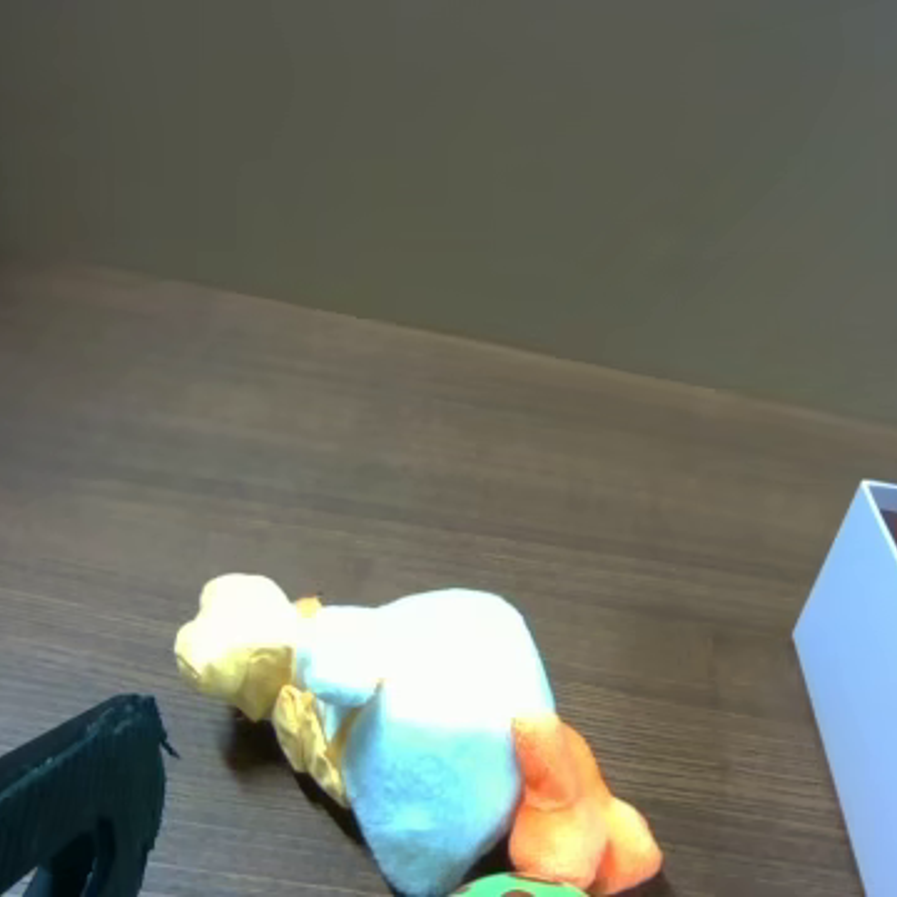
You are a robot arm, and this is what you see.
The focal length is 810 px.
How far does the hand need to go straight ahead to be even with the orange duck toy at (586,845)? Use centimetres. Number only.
9.5
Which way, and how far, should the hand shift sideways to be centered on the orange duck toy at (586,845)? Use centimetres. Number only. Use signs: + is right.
0.9
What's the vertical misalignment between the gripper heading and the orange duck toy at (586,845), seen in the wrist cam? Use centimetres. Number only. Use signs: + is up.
-14.1
